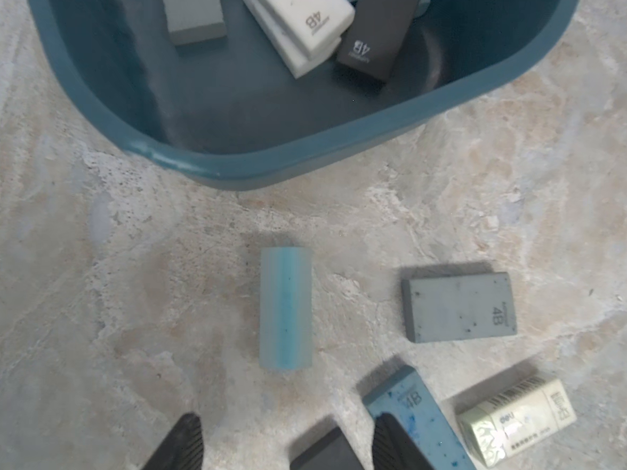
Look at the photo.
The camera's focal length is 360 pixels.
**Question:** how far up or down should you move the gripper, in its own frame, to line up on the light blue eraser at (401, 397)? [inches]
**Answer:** Down: 1.4 in.

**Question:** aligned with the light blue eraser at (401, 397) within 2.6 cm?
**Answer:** No.

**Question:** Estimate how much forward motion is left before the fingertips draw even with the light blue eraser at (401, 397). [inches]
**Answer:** 1.4 in.

